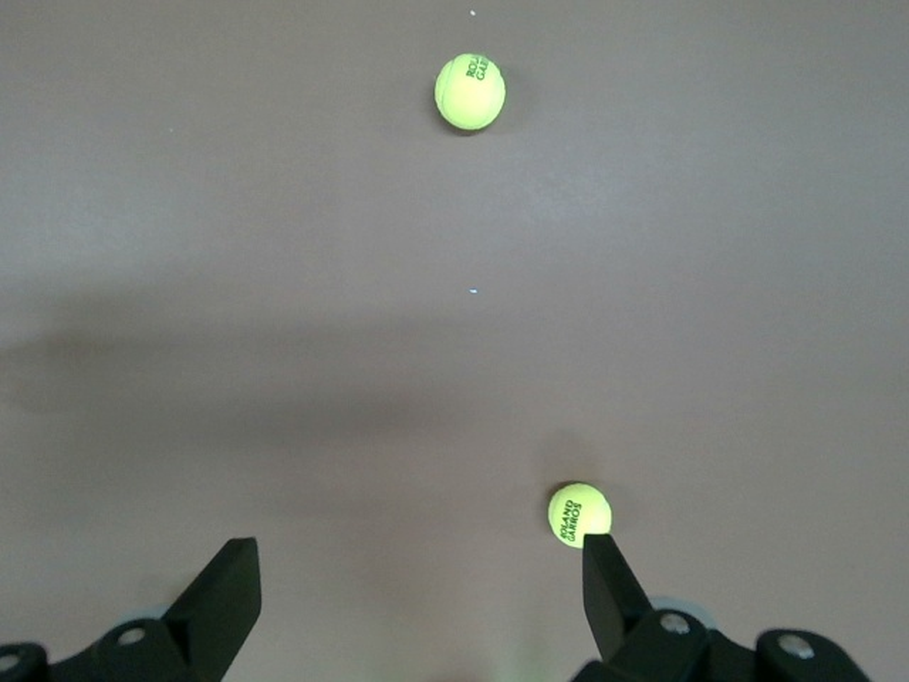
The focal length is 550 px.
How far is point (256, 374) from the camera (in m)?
0.625
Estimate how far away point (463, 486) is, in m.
0.644
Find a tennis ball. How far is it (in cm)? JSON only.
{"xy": [469, 84], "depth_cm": 50.8}
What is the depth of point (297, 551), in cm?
66.4
